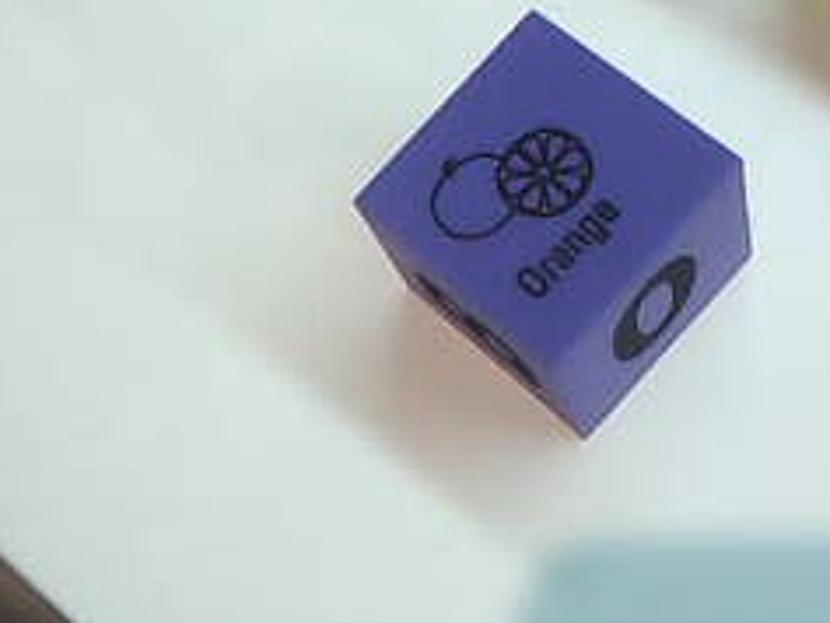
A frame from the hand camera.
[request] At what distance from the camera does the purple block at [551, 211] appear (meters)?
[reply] About 0.291 meters.
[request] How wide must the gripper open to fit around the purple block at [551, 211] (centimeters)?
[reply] About 6.7 centimeters.
